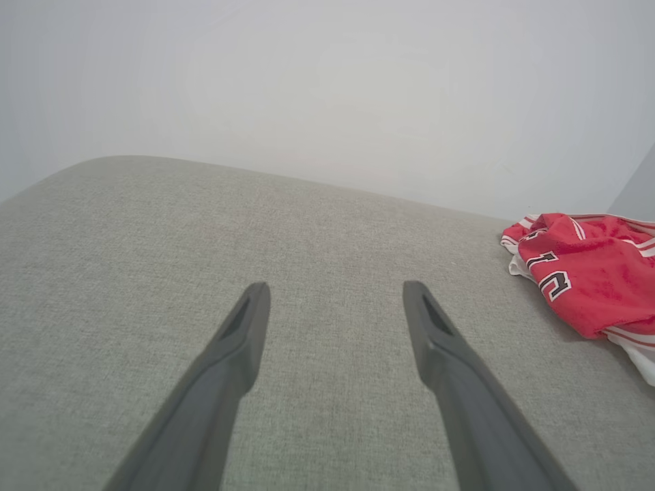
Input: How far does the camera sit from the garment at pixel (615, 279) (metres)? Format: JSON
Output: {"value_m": 0.258}
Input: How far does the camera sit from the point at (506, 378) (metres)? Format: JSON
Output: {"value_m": 0.227}
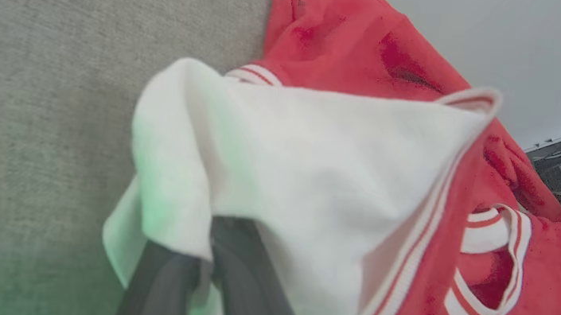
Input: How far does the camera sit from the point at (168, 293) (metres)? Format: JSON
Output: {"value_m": 0.064}
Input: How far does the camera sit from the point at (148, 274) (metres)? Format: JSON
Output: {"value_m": 0.066}
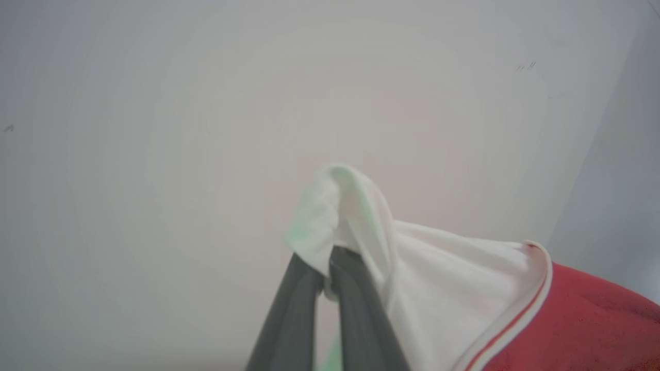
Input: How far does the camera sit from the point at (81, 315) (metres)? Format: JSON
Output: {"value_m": 0.322}
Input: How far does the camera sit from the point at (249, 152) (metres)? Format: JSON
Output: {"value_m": 0.344}
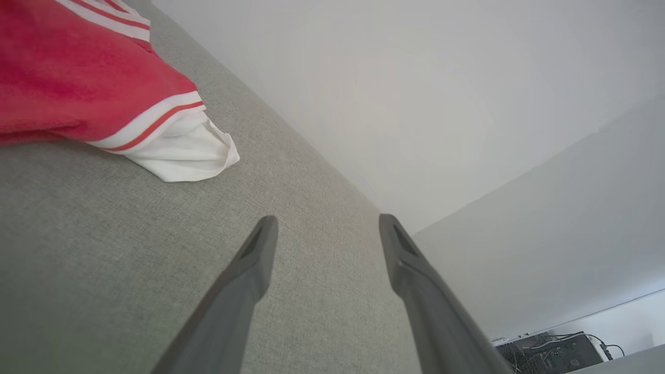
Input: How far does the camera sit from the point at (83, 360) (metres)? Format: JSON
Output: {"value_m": 0.111}
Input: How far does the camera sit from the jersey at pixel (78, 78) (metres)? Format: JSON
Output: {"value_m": 0.141}
